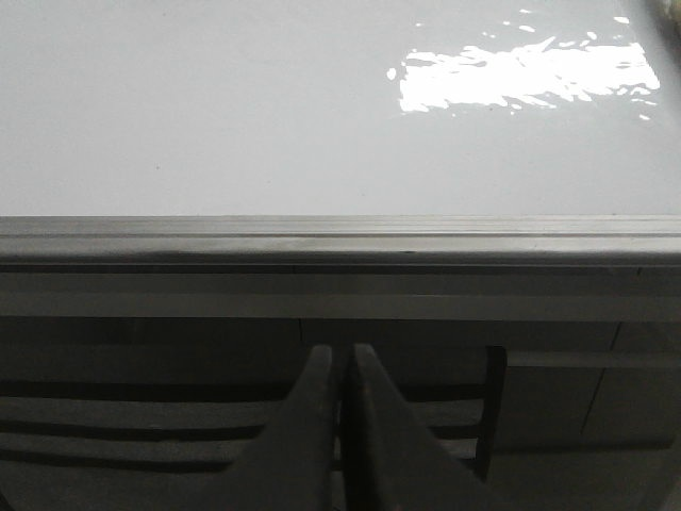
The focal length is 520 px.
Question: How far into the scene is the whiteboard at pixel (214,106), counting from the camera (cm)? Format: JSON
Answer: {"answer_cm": 25.6}

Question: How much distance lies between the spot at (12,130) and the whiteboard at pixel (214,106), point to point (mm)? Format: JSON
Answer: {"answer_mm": 101}

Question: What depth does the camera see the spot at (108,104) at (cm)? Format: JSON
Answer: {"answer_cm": 26.0}

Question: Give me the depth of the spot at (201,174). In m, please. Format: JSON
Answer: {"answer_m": 0.251}

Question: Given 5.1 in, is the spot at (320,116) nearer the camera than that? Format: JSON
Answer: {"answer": false}

